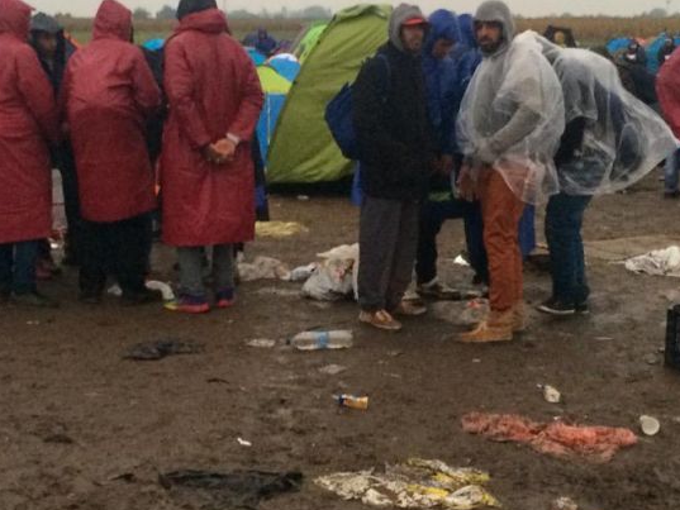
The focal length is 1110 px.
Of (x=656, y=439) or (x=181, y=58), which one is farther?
(x=181, y=58)

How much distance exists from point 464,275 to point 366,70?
2333mm

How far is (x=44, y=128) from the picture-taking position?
22.3 feet

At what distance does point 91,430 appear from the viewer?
16.1ft

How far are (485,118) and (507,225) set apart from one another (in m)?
0.60

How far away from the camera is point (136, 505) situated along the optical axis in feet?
13.5

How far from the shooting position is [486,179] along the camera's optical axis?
6092 millimetres

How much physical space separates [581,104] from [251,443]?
278cm

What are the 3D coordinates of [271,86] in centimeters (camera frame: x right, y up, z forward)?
(-74, 183, 1205)

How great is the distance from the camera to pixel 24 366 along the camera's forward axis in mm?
5886

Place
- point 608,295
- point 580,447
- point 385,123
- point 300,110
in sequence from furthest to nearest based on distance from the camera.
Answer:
point 300,110
point 608,295
point 385,123
point 580,447

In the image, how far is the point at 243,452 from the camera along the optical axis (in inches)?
183

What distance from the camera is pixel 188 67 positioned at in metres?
6.46

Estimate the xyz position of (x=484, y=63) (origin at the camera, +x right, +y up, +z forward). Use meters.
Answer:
(0.79, 1.05, 6.07)

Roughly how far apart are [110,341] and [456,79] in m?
2.52

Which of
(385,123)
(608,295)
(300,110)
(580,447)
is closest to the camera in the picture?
(580,447)

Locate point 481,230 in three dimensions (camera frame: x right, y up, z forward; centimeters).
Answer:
(91, 15, 704)

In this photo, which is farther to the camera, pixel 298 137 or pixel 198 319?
pixel 298 137

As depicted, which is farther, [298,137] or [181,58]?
[298,137]

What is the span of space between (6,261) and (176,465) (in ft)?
10.3

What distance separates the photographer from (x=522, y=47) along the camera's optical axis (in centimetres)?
593

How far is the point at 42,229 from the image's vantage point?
6.85m

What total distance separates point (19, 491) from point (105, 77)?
10.0 ft
